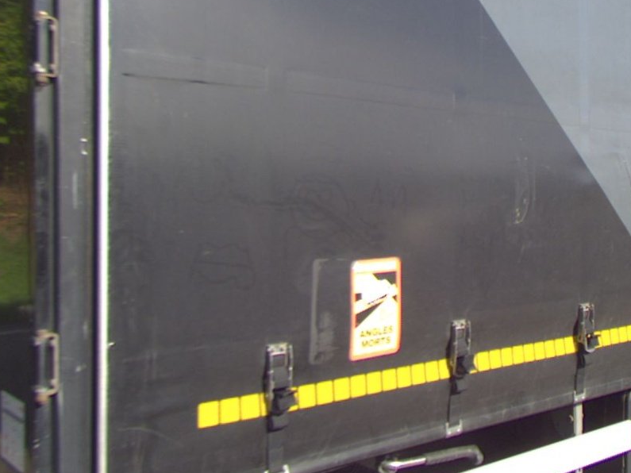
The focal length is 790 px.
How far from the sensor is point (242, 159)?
1.76 m

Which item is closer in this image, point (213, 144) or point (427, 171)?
point (213, 144)

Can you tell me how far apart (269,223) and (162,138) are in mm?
344

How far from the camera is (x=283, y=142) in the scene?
1.79 meters

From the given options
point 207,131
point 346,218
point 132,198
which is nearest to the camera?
point 132,198

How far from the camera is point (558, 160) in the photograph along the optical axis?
8.25 ft

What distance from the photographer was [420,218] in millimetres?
2076

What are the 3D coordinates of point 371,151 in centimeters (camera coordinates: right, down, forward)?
(15, -22, 207)

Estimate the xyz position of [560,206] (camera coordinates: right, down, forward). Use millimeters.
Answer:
(775, -91, 2433)

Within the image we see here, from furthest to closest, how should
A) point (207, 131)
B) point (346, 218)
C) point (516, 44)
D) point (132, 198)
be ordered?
point (516, 44) → point (346, 218) → point (207, 131) → point (132, 198)

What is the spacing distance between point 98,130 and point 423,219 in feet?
2.89

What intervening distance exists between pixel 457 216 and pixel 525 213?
275 millimetres

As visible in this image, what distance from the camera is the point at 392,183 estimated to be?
79.3 inches

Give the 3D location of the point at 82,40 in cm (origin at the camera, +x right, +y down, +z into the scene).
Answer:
(-45, -37, 155)

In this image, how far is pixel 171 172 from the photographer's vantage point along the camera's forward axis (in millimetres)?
1704

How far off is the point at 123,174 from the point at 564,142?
144 centimetres

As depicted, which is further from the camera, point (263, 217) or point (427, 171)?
point (427, 171)

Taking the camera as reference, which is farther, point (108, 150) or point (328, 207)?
point (328, 207)

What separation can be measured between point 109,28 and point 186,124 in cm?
27

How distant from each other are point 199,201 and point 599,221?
153 cm

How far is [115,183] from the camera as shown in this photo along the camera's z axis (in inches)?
64.1

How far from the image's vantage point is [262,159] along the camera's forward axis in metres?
1.78

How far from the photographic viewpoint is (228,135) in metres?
1.87
